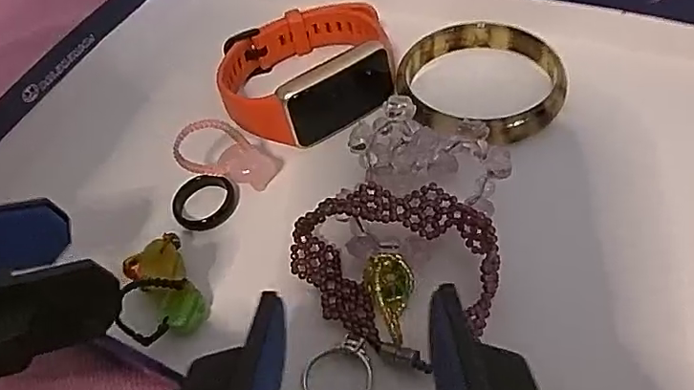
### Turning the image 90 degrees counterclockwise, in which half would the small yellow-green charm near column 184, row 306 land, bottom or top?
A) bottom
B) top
A

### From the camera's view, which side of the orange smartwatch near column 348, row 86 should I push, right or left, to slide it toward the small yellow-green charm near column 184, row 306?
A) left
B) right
B

